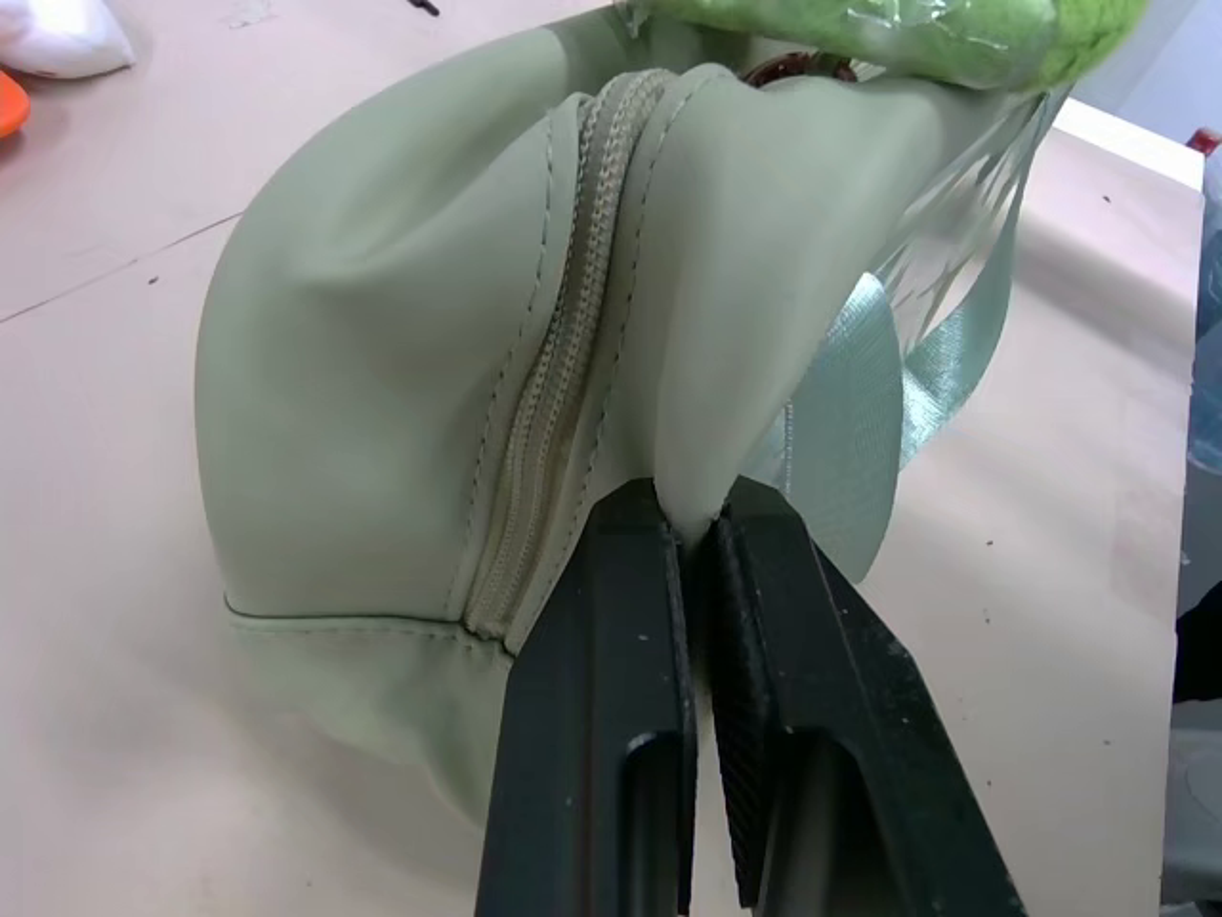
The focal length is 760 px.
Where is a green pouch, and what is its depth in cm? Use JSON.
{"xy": [558, 272], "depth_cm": 9.2}
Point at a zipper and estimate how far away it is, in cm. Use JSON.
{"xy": [617, 113], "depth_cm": 9.1}
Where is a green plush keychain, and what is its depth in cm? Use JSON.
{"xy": [969, 42], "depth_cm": 9.9}
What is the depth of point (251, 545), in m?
0.108
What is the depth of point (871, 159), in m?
0.091
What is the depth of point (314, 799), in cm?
17.0
